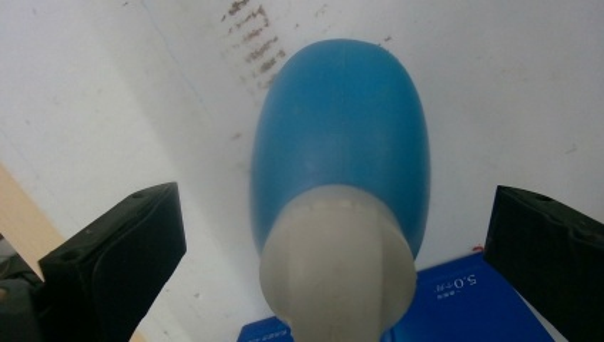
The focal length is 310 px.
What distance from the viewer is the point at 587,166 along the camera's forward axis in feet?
0.764

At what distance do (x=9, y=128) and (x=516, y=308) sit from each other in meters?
0.428

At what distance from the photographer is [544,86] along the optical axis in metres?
0.218

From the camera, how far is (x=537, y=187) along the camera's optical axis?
0.241 m

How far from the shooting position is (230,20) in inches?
8.82

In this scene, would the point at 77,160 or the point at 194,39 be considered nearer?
the point at 194,39

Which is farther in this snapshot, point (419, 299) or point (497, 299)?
point (419, 299)

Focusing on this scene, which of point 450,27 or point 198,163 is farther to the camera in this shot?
point 198,163

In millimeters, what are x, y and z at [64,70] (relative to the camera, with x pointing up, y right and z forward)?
(82, -193, 250)

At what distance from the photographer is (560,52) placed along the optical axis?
210 mm

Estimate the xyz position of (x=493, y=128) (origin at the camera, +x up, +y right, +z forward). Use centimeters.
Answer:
(3.2, 14.4, 23.1)

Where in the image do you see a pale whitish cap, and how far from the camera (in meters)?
[338, 262], 0.062 meters

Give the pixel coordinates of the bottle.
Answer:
(342, 134)

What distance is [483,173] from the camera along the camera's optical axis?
242 mm

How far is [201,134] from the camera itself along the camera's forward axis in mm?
256

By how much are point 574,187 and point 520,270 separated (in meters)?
0.224

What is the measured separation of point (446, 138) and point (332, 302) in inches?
8.25

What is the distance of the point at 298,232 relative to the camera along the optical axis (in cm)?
6.4

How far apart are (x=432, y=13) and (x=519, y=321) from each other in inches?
8.29
